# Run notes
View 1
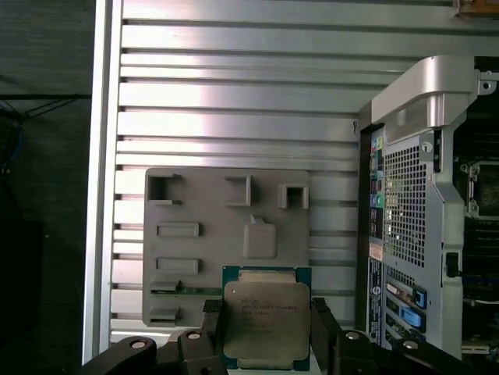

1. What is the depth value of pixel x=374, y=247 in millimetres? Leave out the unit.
377
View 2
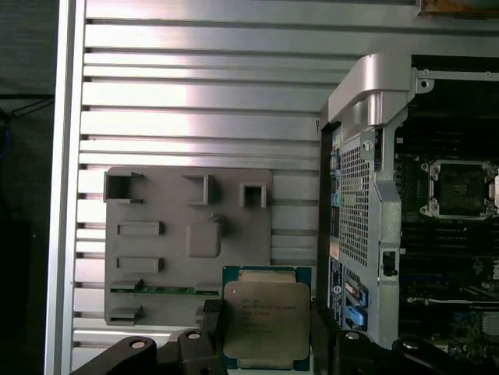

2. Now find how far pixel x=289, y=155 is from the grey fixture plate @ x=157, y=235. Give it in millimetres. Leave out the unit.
205
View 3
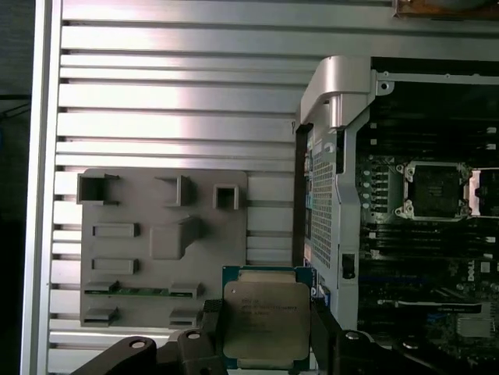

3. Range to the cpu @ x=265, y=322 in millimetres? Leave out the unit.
151
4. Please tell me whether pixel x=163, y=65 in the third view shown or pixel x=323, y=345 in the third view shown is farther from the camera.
pixel x=163, y=65 in the third view shown
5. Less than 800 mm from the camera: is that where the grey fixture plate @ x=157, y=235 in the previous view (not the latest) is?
Yep.
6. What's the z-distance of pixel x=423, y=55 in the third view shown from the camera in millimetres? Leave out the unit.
419
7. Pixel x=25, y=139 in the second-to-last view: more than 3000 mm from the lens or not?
Nope.
